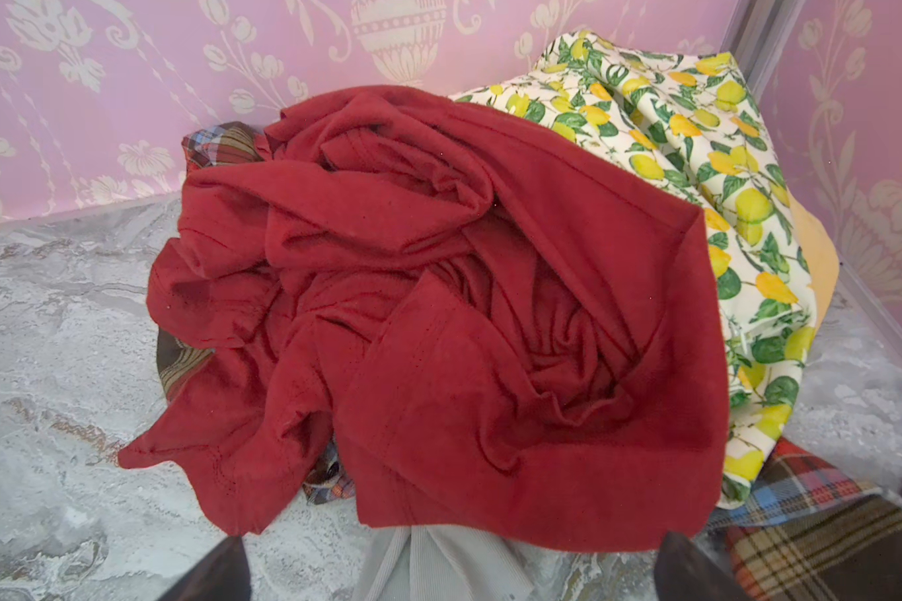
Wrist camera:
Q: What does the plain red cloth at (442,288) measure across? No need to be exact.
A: Around 22 cm, I'd say.
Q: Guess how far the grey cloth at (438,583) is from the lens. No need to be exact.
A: Roughly 22 cm from the viewpoint.
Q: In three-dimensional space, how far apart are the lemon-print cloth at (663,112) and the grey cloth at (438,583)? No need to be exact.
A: About 32 cm apart.
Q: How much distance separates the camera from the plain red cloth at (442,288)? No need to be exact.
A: The plain red cloth at (442,288) sits about 22 cm away.
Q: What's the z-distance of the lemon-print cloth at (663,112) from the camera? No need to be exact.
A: Estimated at 32 cm.
